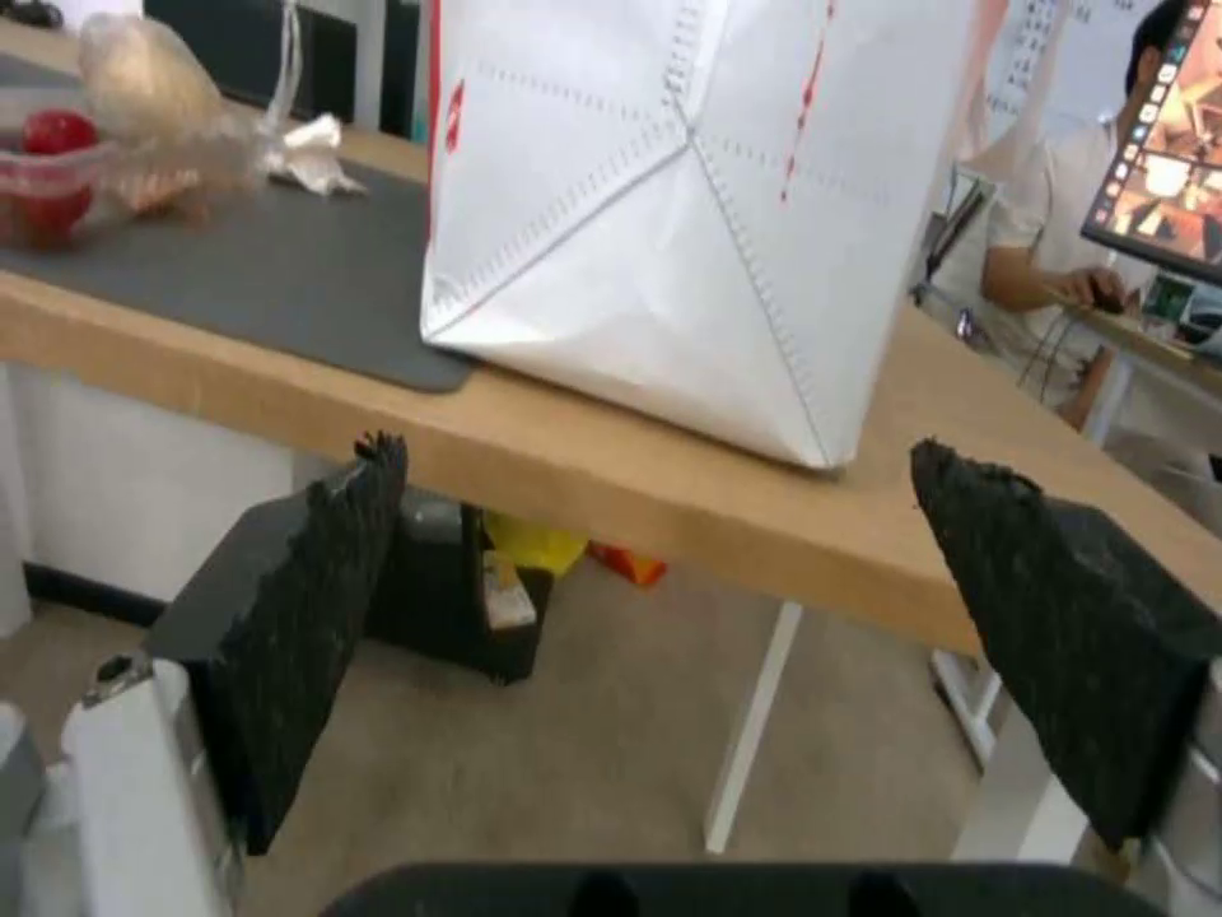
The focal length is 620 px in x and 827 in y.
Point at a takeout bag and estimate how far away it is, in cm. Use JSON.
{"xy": [685, 186], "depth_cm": 25.8}
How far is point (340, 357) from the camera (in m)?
0.27
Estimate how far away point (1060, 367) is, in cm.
148.9
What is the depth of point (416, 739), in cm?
114.7
